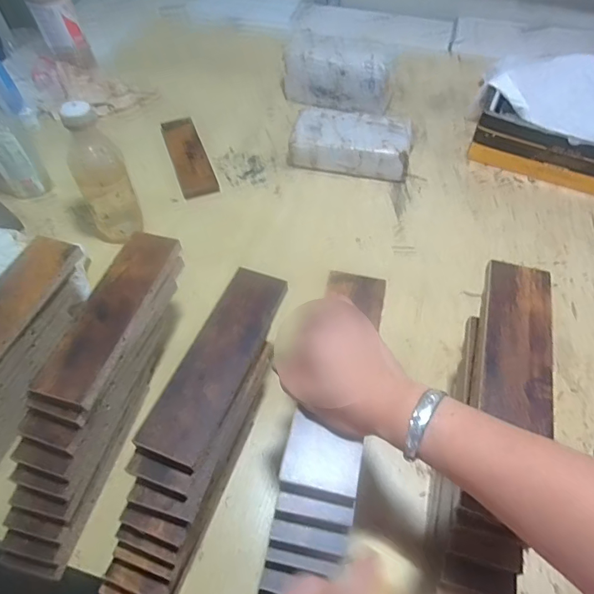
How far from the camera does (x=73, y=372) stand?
43.0 cm

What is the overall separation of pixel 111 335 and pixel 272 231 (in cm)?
36.1

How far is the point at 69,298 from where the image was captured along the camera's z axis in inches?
22.63

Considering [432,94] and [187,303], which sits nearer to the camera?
[187,303]

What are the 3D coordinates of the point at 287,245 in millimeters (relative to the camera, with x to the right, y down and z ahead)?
(-16, -84, 734)

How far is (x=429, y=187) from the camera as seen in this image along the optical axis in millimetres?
799

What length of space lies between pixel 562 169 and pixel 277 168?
49.7 centimetres

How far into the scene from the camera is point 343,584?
28.7cm

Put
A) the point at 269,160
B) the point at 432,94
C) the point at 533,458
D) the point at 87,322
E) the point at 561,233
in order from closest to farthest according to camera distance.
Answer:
the point at 533,458 → the point at 87,322 → the point at 561,233 → the point at 269,160 → the point at 432,94

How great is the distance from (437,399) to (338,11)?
1246mm

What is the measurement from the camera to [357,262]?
0.701 metres

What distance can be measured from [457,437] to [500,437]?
0.026 metres

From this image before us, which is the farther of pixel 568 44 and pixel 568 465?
pixel 568 44

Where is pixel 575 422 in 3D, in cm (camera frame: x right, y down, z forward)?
(34.0, 15.4, 53.6)

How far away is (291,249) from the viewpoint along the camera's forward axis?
2.391ft

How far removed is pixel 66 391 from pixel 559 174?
2.695 feet

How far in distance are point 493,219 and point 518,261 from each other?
0.090 m

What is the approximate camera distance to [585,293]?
2.148 feet

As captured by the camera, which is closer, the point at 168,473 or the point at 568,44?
the point at 168,473

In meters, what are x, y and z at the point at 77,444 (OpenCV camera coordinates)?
(-0.213, 0.143, 0.430)

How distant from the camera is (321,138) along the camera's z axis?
30.69 inches

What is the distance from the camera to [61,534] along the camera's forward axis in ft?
1.423

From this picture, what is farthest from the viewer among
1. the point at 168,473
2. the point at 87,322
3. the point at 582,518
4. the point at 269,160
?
the point at 269,160
